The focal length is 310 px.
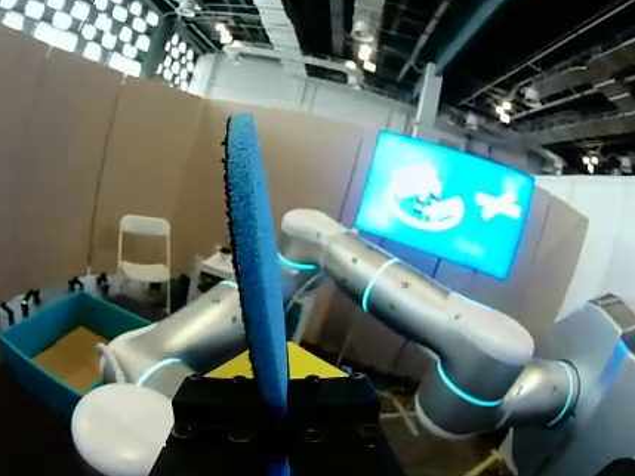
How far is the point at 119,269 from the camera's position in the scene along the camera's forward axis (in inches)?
80.26

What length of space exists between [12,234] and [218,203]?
1.684 m

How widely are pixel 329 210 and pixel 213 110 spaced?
1334mm

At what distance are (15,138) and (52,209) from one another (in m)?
0.645

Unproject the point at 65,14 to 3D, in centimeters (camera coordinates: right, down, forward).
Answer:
(-359.3, -333.5, 254.7)

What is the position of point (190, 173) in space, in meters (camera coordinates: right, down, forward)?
(-1.106, -0.563, 2.537)

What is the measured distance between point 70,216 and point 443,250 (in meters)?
2.637

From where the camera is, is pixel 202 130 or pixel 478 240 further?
pixel 202 130

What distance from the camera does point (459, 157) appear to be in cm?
169.7

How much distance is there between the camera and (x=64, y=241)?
5.986ft

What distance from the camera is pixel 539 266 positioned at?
82.18 inches

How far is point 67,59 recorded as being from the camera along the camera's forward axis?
129.9 cm

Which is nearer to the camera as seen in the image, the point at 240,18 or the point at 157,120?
the point at 157,120

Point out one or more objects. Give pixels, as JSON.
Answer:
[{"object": "insole", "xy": [256, 277]}]

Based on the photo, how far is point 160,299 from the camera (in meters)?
2.503

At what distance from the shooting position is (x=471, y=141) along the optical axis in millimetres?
6512

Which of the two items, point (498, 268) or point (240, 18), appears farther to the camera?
point (240, 18)

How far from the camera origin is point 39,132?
130.3 centimetres
